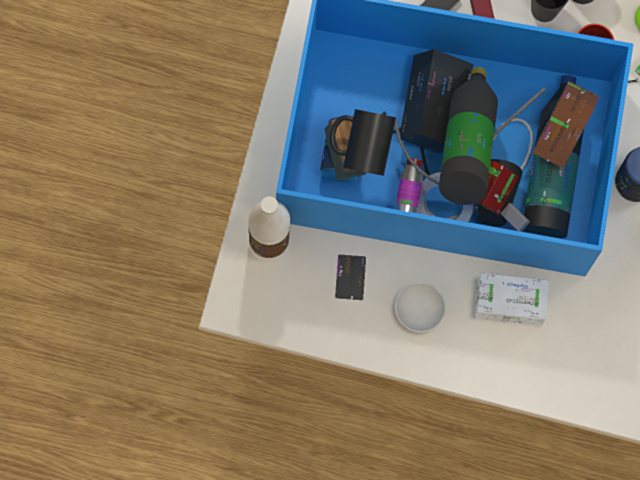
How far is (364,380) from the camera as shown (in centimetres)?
514.4

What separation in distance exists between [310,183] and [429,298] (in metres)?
0.32

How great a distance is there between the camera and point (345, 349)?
13.869 feet

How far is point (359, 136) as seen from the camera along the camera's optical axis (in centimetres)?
408.5

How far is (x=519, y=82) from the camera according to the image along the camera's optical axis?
435.3 cm

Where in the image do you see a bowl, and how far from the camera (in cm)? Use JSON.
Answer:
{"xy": [420, 307], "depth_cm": 424.5}

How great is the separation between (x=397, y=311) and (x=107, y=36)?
1413 millimetres

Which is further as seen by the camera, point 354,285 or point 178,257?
point 178,257

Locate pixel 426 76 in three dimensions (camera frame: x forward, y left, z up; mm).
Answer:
(4245, -202, 310)

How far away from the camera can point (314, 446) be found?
16.751 ft

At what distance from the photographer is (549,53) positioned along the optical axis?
167.76 inches

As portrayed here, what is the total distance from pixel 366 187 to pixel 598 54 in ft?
1.66

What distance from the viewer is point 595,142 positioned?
4.33 meters

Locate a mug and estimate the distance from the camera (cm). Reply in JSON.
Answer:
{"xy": [366, 141], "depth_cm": 408.0}

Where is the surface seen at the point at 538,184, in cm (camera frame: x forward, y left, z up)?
(422.6, -41.2, 10.5)

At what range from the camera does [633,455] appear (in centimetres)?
511.9

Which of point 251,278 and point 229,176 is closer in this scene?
point 251,278

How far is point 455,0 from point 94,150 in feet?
3.99
